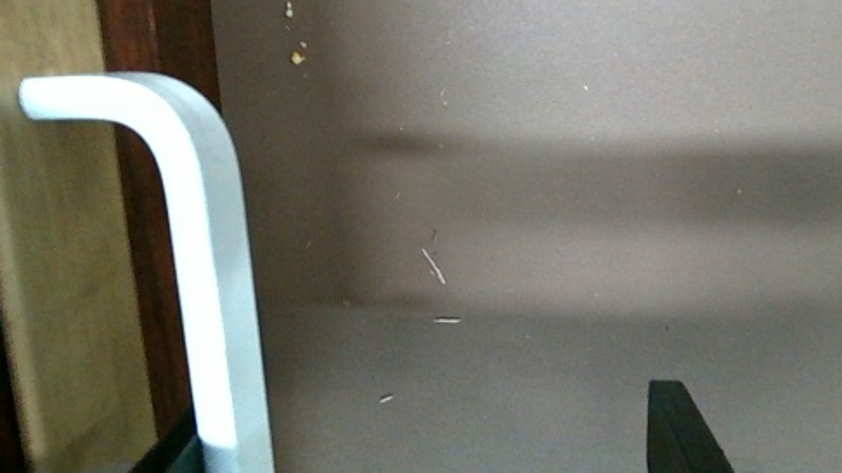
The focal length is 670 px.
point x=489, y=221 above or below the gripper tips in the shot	Above
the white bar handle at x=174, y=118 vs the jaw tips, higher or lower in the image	Higher
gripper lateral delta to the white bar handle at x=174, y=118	Left by 4.5 cm
